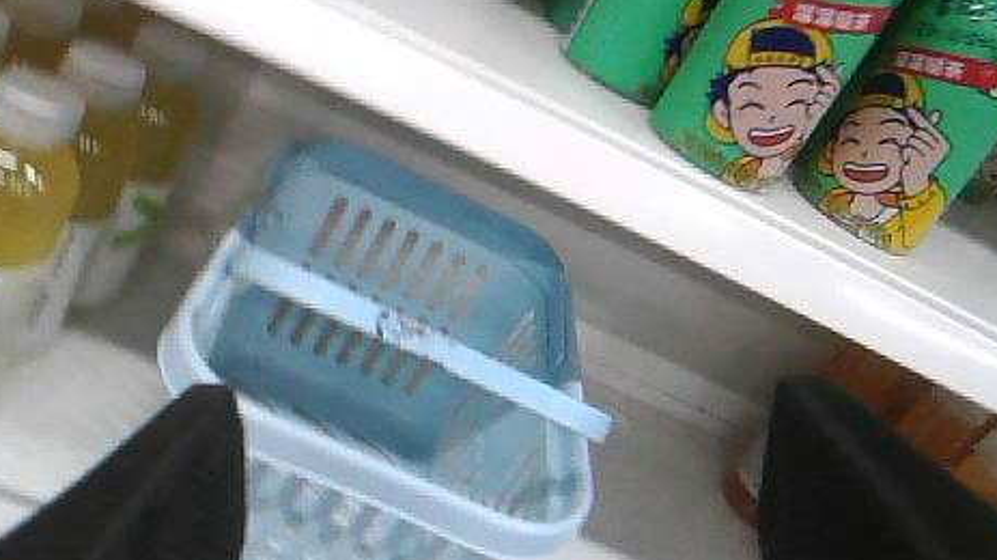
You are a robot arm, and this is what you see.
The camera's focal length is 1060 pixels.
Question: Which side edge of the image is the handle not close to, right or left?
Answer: right

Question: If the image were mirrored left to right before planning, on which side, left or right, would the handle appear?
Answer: right

